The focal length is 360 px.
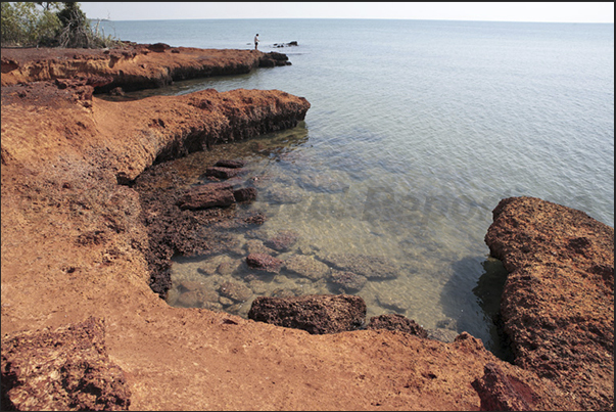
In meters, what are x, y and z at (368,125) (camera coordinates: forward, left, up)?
(24.00, -3.98, 5.33)

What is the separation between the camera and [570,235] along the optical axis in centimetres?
953

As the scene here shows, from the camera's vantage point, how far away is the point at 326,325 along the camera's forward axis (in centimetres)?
799

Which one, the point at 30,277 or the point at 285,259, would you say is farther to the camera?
the point at 285,259

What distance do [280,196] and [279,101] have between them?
10008mm

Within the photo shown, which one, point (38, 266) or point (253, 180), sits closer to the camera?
point (38, 266)

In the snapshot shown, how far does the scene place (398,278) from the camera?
10.5 m

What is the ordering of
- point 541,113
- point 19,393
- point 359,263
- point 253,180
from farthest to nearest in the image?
point 541,113
point 253,180
point 359,263
point 19,393

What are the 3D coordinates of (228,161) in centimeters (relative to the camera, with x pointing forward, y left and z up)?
(1694, 371, 210)

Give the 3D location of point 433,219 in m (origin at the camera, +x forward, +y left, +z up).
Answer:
(13.45, -4.65, -0.49)

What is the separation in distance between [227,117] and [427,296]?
14514 millimetres

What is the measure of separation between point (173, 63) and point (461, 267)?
1289 inches

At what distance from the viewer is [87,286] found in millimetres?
7328

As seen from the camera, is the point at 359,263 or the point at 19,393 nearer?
the point at 19,393

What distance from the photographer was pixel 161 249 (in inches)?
416

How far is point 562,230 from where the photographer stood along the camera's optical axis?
9734 mm

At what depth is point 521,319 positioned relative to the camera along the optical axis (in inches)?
304

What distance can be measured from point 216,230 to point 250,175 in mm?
4688

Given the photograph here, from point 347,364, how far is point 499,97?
32244 mm

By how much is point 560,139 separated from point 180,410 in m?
24.8

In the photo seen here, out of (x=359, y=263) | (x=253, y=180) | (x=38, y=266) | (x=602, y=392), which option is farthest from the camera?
(x=253, y=180)

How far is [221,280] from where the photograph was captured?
1011 centimetres

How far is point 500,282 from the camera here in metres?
10.5
